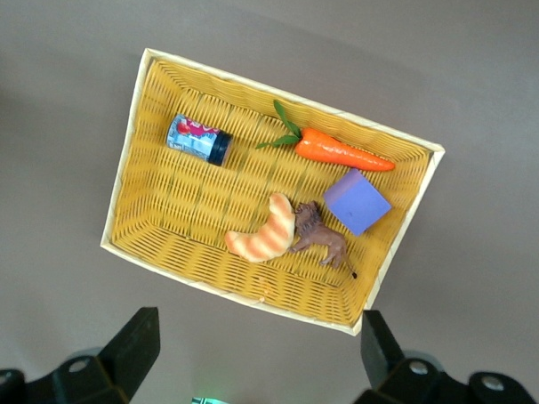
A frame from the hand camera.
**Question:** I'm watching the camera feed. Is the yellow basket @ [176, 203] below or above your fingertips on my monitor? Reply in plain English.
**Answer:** In the image, the yellow basket @ [176, 203] is above the fingertips.

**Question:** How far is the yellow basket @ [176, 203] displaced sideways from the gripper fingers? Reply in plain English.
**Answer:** Best guess: 15.3 cm left.

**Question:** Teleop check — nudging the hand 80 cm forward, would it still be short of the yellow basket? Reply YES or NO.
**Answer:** NO.

